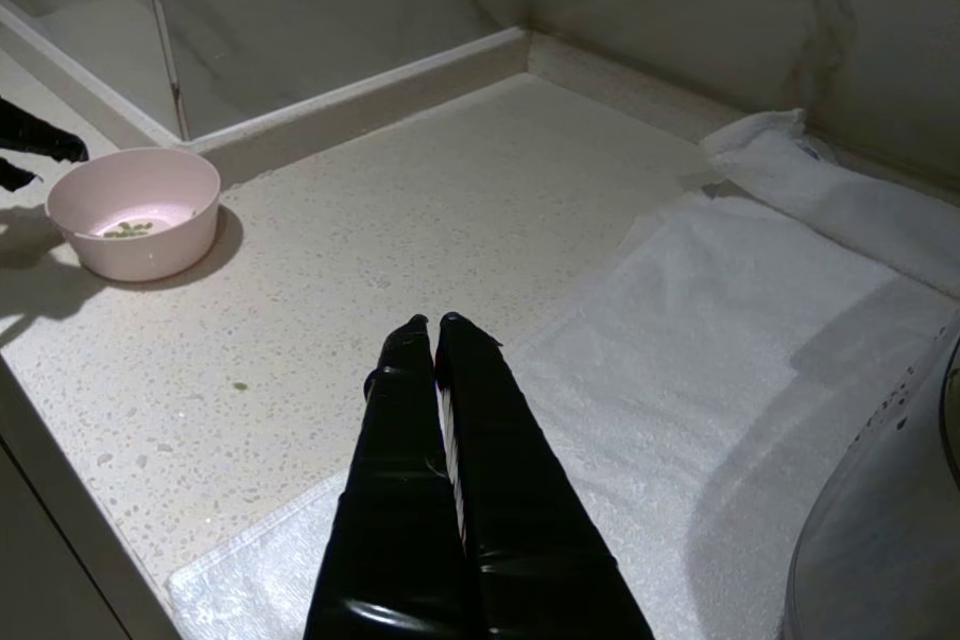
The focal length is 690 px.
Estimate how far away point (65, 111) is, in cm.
65.4
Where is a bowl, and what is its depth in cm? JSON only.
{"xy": [132, 208], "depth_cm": 54.1}
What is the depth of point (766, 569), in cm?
32.1
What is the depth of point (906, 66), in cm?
49.3
